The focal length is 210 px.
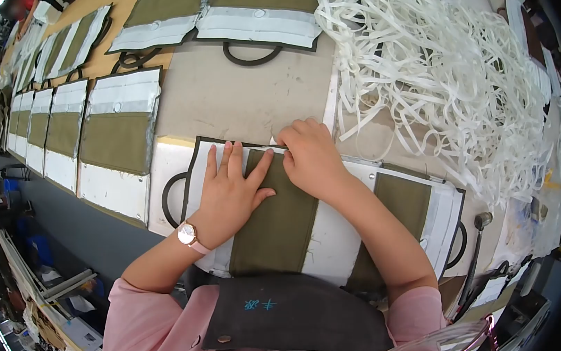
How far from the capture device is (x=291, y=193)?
1.109ft

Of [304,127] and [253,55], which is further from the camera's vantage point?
[253,55]

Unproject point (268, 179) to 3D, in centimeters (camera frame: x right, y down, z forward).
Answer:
(-1.9, 0.7, 34.1)

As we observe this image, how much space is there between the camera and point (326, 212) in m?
0.335

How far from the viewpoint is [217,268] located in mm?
341

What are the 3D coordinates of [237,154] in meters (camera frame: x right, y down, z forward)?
(-0.063, -0.031, 0.305)

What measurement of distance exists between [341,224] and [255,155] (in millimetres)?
181

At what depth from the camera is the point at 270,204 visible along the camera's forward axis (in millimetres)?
339

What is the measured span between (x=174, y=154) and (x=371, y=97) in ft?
1.201

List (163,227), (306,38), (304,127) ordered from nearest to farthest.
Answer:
(304,127) < (306,38) < (163,227)

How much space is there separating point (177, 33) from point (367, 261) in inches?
21.84

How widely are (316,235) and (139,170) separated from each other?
34.4 centimetres

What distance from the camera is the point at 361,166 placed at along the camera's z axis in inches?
13.12

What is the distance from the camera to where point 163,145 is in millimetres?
349

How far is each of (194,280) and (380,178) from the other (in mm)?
412

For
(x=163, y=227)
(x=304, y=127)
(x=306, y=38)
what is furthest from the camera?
(x=163, y=227)

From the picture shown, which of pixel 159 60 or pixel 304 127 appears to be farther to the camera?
pixel 159 60

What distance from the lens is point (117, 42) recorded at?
0.320m

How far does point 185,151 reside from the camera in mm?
350

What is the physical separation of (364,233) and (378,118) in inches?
7.64

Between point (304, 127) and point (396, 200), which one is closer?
point (304, 127)

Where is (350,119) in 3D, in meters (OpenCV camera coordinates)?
(0.118, -0.091, 0.337)

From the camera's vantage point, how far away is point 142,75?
33.2 centimetres
